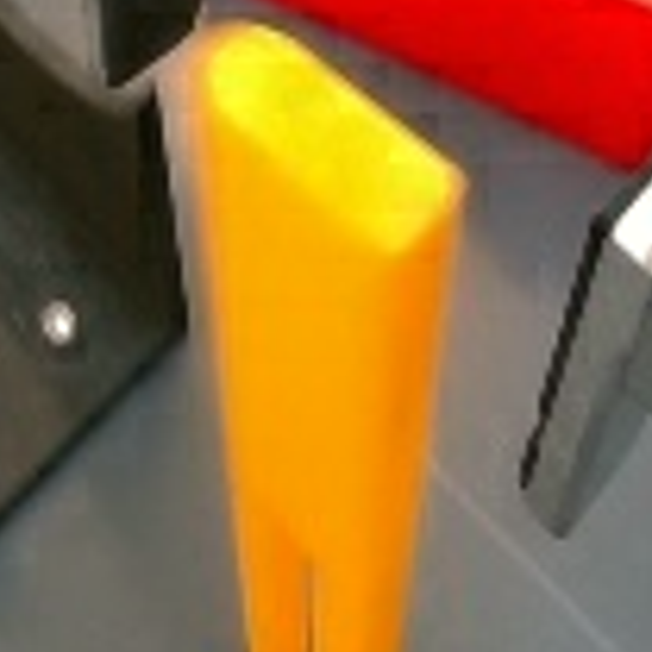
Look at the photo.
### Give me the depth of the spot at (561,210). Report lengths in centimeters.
roughly 33.0 centimeters

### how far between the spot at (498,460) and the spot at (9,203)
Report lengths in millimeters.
roughly 169 millimeters

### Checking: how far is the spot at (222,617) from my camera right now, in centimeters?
roughly 26.1 centimeters

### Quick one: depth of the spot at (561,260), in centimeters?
roughly 32.0 centimeters

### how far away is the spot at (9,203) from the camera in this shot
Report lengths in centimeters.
roughly 32.1 centimeters

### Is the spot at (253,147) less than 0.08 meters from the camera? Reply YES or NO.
NO

